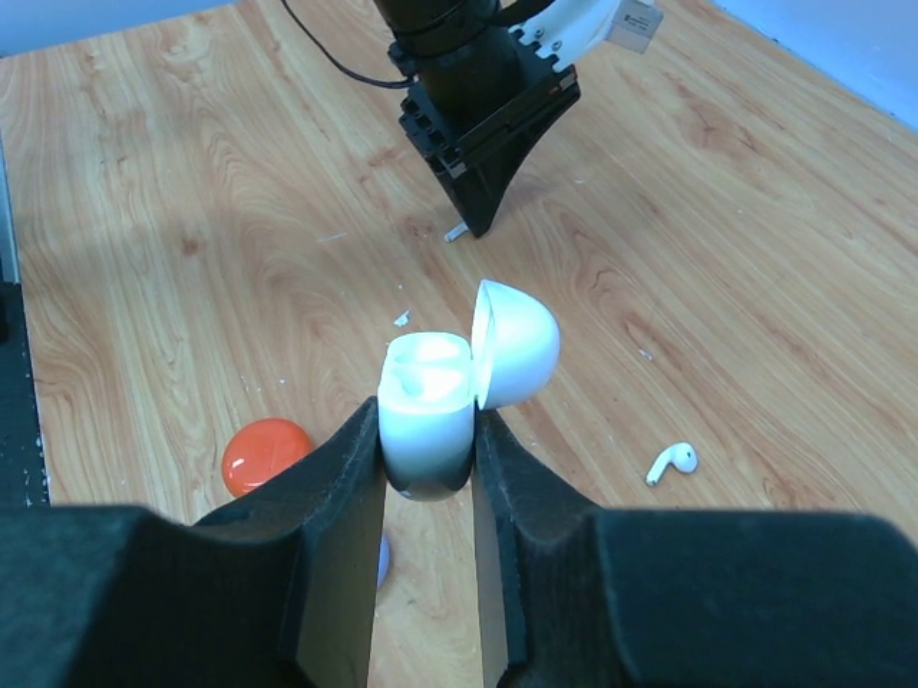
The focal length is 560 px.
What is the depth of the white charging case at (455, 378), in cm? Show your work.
True span ≈ 4.7 cm
Edges: (385, 465), (524, 294)
Span in the image = √((524 - 385)² + (465 - 294)²) = 220 px
Depth = focal length · true span / span in the image = 560 · 4.7 / 220 = 12.0 cm
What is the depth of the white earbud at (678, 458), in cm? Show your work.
True span ≈ 2.8 cm
Edges: (649, 469), (696, 453)
Span in the image = √((696 - 649)² + (469 - 453)²) = 50 px
Depth = focal length · true span / span in the image = 560 · 2.8 / 50 = 31.4 cm
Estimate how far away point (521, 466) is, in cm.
9.8
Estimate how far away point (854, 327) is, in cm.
36.9
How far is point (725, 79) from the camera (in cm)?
52.8
